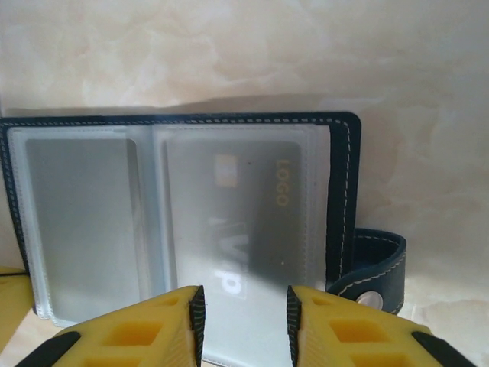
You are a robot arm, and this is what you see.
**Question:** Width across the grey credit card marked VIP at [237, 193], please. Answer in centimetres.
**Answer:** Somewhere near 4.8 cm.

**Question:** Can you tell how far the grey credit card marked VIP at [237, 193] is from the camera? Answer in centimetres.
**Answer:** About 10.6 cm from the camera.

